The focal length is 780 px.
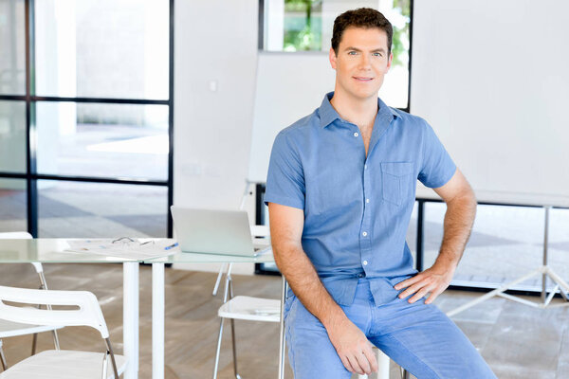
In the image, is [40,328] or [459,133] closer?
[40,328]

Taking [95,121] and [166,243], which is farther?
[95,121]

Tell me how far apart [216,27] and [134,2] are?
79cm

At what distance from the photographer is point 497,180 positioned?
4.66 m

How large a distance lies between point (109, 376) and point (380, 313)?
0.91m

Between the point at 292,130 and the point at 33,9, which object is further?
the point at 33,9

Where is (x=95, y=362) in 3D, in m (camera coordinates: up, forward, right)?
(-0.59, 2.62, -0.64)

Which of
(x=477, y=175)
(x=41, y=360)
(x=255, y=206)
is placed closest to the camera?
(x=41, y=360)

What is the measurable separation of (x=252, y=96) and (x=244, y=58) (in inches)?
12.0

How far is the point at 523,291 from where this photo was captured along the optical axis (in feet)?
18.3

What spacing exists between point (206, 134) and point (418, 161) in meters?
3.92

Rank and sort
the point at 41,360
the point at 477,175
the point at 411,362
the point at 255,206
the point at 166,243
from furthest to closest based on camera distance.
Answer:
the point at 255,206 → the point at 477,175 → the point at 166,243 → the point at 41,360 → the point at 411,362

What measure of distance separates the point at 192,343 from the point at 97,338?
0.56 m

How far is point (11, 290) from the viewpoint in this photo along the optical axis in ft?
7.95

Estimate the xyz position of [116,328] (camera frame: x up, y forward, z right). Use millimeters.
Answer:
(-815, 4551, -988)

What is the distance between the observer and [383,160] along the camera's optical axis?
2.29 metres

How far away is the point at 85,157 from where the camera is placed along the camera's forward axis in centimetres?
655

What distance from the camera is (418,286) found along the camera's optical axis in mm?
2242

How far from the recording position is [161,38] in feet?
20.5

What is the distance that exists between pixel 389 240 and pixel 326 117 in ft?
1.33

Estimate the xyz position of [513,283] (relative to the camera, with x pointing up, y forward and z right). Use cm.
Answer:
(-56, 460, 136)

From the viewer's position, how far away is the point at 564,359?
4125mm

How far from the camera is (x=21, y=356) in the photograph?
403 centimetres
